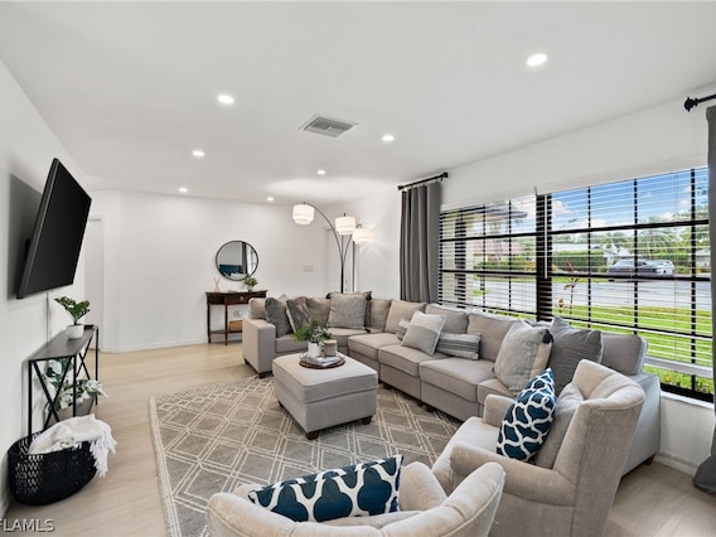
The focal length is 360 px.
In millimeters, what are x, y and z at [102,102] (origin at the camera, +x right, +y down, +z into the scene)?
(-1838, -1197, 2650)

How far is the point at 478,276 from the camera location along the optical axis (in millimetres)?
4159

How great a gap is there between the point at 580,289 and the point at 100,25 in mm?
3784

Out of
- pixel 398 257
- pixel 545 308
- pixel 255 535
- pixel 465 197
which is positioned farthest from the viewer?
pixel 398 257

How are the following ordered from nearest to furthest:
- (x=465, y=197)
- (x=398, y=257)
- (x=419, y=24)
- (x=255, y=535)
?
1. (x=255, y=535)
2. (x=419, y=24)
3. (x=465, y=197)
4. (x=398, y=257)

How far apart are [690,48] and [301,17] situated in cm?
210

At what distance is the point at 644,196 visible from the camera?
2714 mm

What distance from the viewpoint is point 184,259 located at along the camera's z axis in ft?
20.3

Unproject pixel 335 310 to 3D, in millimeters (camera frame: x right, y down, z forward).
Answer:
(-302, 598, 5089)

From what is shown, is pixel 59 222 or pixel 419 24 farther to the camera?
pixel 59 222

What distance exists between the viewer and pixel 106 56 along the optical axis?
207 cm

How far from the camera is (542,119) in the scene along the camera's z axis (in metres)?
2.85

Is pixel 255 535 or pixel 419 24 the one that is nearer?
pixel 255 535

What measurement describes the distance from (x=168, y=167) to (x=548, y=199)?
4236mm

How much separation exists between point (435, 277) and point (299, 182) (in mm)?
2328

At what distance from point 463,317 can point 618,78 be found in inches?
94.4

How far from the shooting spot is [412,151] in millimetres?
3707

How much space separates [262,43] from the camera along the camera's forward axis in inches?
75.9

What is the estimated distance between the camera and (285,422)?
315 cm

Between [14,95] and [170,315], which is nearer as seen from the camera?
[14,95]

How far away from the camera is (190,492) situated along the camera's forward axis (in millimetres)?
2225

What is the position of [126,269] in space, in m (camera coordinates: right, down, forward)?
(-3.59, 0.01, 5.70)

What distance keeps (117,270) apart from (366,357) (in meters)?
4.17
